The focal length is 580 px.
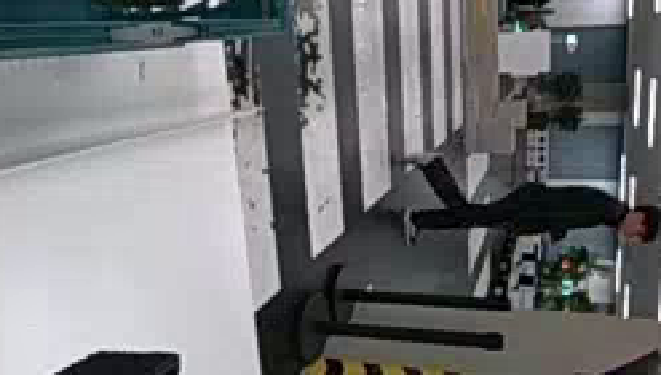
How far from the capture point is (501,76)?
890.5 cm

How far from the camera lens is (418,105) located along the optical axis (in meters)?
4.548

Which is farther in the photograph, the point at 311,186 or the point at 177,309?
the point at 311,186

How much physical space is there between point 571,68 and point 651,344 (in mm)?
10176

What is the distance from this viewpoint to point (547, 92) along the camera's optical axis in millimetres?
11861

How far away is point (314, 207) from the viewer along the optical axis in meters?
2.775

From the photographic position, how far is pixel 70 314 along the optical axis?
49.0 cm

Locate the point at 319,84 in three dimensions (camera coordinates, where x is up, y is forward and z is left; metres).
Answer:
(0.489, 2.771, 0.044)

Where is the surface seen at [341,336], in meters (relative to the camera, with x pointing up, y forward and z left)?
(-0.668, 2.634, -0.054)

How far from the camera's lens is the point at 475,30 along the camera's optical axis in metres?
6.678

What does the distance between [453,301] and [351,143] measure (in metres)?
1.009

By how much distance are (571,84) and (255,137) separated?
1098.5cm

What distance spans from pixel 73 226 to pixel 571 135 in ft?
41.186

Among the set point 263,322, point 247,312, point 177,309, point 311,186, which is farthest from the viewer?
point 311,186

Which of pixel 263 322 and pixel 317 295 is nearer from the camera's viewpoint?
pixel 263 322

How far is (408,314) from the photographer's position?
10.936ft

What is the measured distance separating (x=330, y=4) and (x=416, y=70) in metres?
1.718

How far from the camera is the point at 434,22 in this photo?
5007mm

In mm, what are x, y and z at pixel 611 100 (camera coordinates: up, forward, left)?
(1811, 11404, -5824)

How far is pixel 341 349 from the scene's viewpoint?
2.828m

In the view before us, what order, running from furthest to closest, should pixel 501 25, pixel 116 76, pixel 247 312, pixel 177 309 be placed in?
pixel 501 25 > pixel 247 312 > pixel 177 309 > pixel 116 76

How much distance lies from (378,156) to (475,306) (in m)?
1.196

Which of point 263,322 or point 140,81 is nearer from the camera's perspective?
point 140,81
